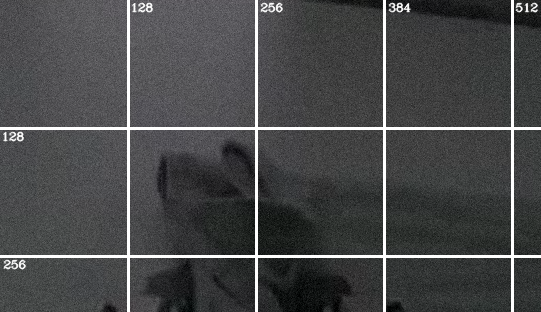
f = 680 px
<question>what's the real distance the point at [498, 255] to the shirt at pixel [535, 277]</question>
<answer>1.5 cm</answer>
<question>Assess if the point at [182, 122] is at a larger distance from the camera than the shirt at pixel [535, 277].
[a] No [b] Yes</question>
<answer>b</answer>
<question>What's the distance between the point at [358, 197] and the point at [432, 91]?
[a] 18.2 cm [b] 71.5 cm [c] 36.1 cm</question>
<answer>a</answer>
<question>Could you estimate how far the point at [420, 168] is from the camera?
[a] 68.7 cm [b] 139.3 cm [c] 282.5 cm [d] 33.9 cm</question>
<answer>d</answer>
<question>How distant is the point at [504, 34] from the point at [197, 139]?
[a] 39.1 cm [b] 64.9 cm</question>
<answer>a</answer>
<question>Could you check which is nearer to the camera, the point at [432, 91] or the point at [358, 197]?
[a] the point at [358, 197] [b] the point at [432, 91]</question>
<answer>a</answer>
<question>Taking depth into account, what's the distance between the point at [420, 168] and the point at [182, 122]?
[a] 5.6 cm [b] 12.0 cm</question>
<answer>b</answer>
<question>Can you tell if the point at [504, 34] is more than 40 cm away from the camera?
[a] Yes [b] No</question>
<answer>a</answer>
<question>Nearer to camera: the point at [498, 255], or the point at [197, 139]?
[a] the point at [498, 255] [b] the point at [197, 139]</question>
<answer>a</answer>
